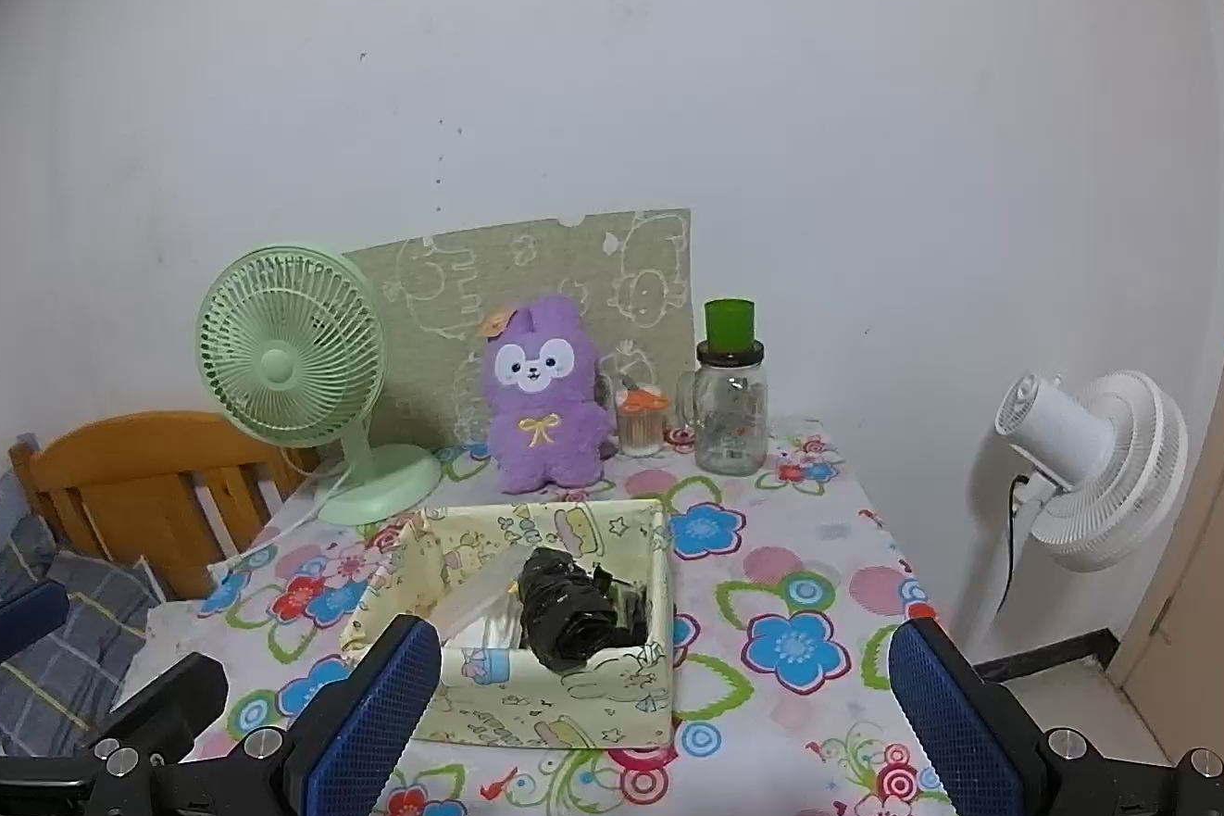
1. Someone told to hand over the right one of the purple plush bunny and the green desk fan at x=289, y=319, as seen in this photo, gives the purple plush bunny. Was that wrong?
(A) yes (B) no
B
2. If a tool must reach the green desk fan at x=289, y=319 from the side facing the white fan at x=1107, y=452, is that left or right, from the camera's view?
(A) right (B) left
A
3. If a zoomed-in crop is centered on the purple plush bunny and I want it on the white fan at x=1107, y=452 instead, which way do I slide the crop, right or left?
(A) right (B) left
A
